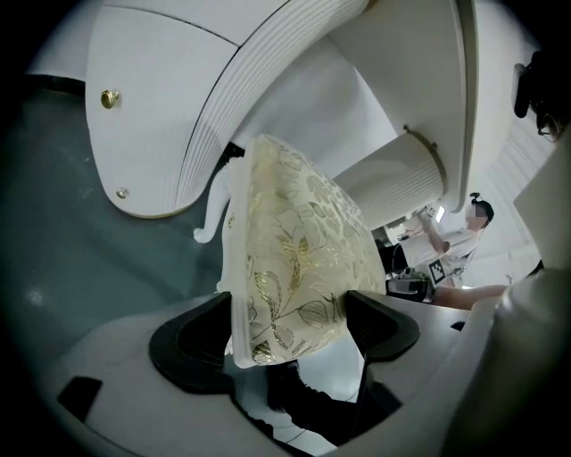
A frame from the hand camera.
Relative to the camera, the spot at 267,206 sits at a depth of 10.4 cm.
Relative to the camera, the spot at 356,245 sits at a depth of 14.9 cm.
Relative to the camera, the spot at 261,339 sits at a depth of 7.3 cm.
Relative to the camera, the spot at 343,278 sits at a depth of 11.3 cm.
Relative to the camera, the spot at 305,249 sits at a depth of 10.3 cm.
Relative to the camera, the spot at 253,162 sits at a depth of 11.8 cm.
The spot at 309,244 sits 10.6 cm from the camera.
Taking depth into account, the spot at 253,162 and the spot at 267,206 are 5.1 cm apart.
